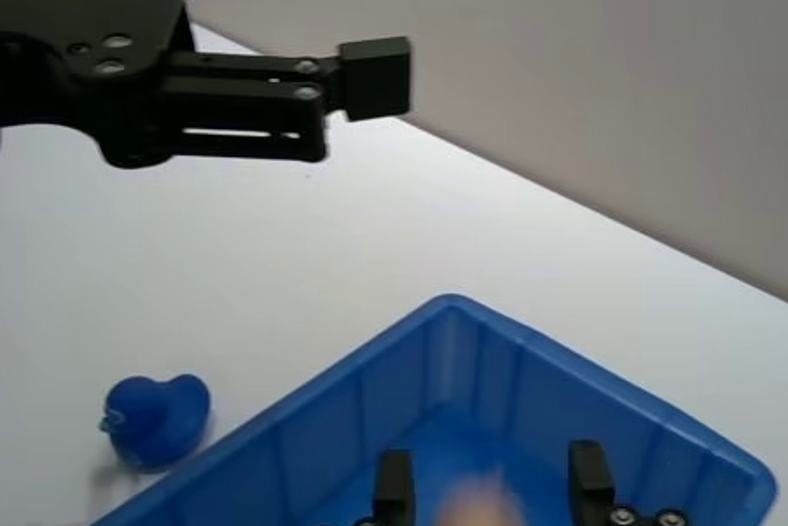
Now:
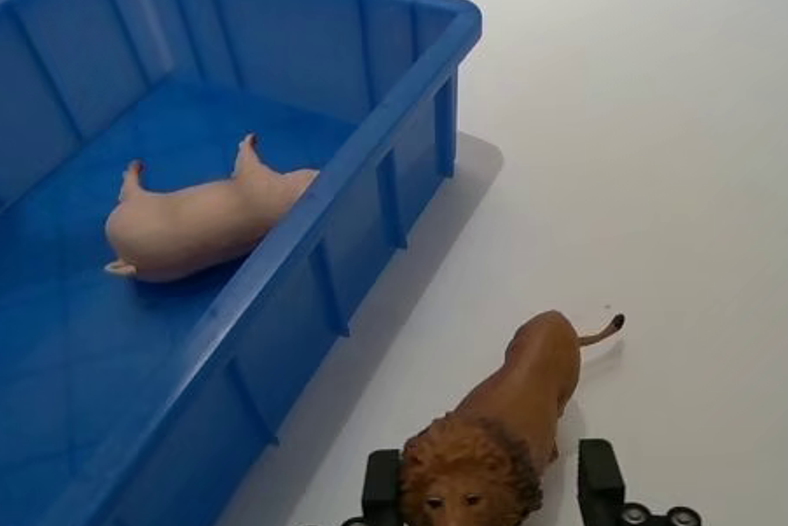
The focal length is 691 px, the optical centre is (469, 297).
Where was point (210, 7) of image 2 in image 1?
[507, 376]
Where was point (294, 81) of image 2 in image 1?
[561, 454]
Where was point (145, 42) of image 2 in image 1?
[436, 380]
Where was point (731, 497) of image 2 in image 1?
out of view
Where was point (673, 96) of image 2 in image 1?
out of view
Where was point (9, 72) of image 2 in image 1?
[338, 418]
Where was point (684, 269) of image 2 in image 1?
out of view
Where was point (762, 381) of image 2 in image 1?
out of view
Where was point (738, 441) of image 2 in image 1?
out of view
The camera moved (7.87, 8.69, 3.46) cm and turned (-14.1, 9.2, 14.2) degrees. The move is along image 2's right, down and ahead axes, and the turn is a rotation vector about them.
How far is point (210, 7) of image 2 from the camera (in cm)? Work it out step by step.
In image 1: (507, 376)
Lens distortion: small
Corrected for the turn = (507, 376) rotated by (14.1, -9.2, -14.2) degrees = (393, 208)
Shift in y = 208 - 7 = 201 px
Pixels from centre = 208 - 297 = -89 px
Depth = (focal length * move down - pixels from centre * move ahead) / shift = (691 * 8.69 - (-89) * 3.46) / 201 = (6004.79 - (-307.94)) / 201 = 6312.73 / 201 = 31.4 cm
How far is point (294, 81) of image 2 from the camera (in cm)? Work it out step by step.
In image 1: (561, 454)
Lens distortion: small
Corrected for the turn = (561, 454) rotated by (14.1, -9.2, -14.2) degrees = (463, 269)
Shift in y = 269 - 81 = 188 px
Pixels from centre = 269 - 297 = -28 px
Depth = (focal length * move down - pixels from centre * move ahead) / shift = (691 * 8.69 - (-28) * 3.46) / 188 = (6004.79 - (-96.88)) / 188 = 6101.67 / 188 = 32.5 cm
